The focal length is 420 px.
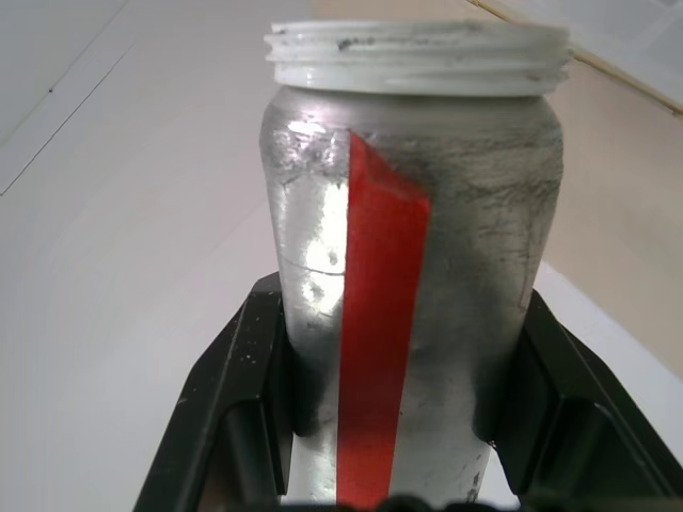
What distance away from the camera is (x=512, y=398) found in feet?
0.229

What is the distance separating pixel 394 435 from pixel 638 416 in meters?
0.036

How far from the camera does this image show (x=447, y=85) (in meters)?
0.053

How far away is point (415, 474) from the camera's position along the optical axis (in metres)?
0.075

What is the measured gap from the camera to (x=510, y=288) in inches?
2.36

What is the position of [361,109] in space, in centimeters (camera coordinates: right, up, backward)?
(0.3, 1.9, -5.5)

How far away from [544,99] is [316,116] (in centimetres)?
3.4

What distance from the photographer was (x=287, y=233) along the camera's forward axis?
6.2cm

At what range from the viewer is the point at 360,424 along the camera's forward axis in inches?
2.69

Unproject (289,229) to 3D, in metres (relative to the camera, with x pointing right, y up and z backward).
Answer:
(-0.007, 0.004, -0.061)

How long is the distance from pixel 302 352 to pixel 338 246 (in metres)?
0.020

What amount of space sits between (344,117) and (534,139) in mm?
26

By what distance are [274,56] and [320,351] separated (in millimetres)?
45

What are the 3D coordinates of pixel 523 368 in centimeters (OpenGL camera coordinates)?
(3.0, -1.8, -6.7)

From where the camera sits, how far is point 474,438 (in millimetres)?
73

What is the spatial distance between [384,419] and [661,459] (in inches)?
1.52

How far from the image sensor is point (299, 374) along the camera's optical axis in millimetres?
70

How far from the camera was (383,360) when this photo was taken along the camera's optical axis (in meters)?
0.062
